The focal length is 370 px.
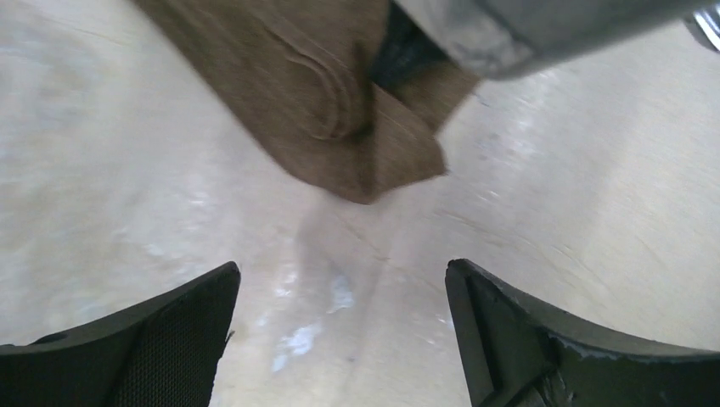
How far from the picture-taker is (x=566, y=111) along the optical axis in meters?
0.196

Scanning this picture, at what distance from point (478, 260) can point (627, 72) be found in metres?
0.129

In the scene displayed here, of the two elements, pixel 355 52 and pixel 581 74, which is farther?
pixel 581 74

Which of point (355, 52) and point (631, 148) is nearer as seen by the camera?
point (355, 52)

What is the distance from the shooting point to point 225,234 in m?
0.196

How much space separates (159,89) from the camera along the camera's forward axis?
0.186 m

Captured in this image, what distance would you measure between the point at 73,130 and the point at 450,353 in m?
0.237

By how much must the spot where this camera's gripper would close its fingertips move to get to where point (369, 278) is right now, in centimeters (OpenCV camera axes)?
(1.0, 1.5, 5.4)

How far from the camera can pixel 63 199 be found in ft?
0.626

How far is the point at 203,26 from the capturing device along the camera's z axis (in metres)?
0.173

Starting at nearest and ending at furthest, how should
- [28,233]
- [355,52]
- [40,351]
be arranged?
1. [40,351]
2. [355,52]
3. [28,233]

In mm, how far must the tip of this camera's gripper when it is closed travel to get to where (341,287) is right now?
58

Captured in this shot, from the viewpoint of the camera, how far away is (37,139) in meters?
0.187

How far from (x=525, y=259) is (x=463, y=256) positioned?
3.6 centimetres

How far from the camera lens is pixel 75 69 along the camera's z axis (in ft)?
0.601

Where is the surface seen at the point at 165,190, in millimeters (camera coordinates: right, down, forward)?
(-106, -9, 192)

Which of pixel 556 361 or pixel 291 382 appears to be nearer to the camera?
pixel 556 361

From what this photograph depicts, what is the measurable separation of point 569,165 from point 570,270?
6.0 cm

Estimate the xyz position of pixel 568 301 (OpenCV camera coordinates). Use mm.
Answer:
(117, 54, 209)

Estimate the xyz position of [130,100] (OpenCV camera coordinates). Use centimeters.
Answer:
(-12.1, -5.5, 18.6)

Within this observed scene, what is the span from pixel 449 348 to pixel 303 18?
0.628 feet

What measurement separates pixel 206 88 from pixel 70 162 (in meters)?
0.082

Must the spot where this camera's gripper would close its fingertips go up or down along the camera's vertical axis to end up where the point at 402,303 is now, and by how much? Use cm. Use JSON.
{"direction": "down", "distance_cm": 2.9}

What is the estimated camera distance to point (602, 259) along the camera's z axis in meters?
0.206

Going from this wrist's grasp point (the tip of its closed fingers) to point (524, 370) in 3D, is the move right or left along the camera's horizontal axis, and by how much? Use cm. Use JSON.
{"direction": "right", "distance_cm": 4.9}

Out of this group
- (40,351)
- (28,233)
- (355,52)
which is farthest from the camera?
(28,233)

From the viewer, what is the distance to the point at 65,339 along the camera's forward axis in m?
0.075
